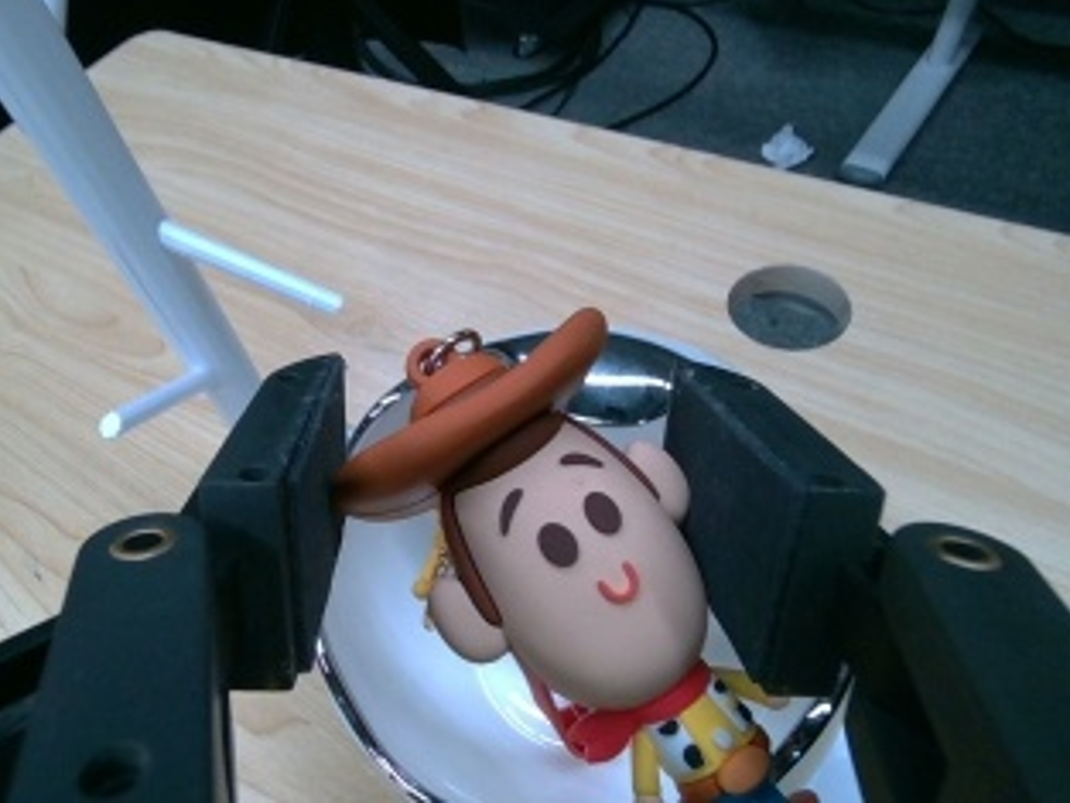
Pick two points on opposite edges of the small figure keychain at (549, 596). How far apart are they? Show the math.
Actual size ≈ 3.2 cm
Edges: (452, 645), (679, 531)
Size in the image = sqrt((679 - 452)^2 + (645 - 531)^2) = 254 px
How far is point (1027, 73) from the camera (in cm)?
130.2
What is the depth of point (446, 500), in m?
0.10
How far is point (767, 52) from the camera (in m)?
1.46
